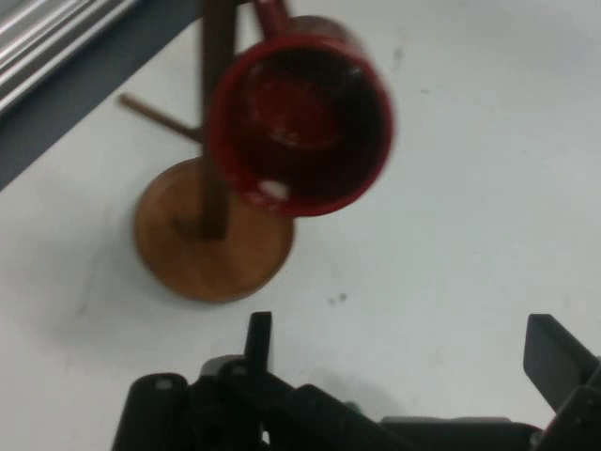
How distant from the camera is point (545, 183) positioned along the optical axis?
0.621m

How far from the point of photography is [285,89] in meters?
0.348

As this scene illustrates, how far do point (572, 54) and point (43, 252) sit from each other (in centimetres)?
66.1

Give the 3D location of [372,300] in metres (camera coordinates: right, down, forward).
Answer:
(0.066, 0.070, 0.525)

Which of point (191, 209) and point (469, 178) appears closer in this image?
point (191, 209)

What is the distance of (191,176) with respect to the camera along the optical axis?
0.544 meters

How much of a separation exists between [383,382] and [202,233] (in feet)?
0.673

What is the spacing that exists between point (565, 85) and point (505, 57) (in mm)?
80

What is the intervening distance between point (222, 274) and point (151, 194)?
0.105 meters

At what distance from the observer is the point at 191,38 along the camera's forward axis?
65.4 centimetres

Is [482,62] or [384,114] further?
[482,62]

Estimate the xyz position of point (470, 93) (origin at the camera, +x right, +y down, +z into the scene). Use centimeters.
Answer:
(19.9, -15.5, 67.2)

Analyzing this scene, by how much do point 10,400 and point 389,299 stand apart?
1.064 feet

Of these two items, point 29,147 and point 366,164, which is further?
point 29,147

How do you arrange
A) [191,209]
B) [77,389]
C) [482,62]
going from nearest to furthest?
[77,389], [191,209], [482,62]

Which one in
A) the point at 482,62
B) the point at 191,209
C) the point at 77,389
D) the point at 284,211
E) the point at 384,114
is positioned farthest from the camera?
the point at 482,62

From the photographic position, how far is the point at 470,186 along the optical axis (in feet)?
1.986

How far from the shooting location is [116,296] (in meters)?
0.493

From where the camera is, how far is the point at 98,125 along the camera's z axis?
576mm

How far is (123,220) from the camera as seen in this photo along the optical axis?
52.9 centimetres

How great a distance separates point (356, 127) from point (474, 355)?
0.278 m

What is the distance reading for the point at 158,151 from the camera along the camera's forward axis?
0.571 m

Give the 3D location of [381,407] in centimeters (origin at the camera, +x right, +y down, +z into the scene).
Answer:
(6.7, 15.3, 47.8)
